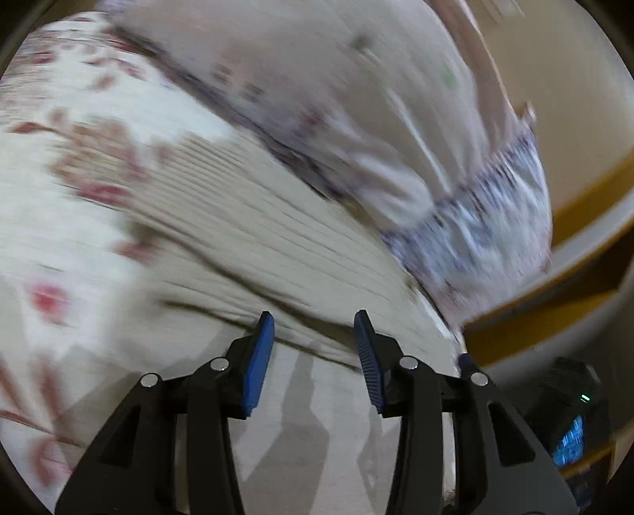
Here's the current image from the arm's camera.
Along the viewing direction, how far away is point (333, 184) in mm? Tell me briefly.
258 mm.
Is point (373, 452) located more distant from the camera compared to point (294, 441)? (Y/N)
Y
please estimate depth for point (371, 383)
Report lengths in mm. Tell me briefly.
Approximately 83 mm.
Looking at this photo, what's the depth of point (250, 460) in mm? Tell me briefly.
80 mm, roughly.
From where this photo was taken, how far away is point (182, 427) in mm? Tell me briefly.
It's about 70 mm away.
Camera distance of point (379, 92) in mm? Tell me briefly.
About 170 mm.
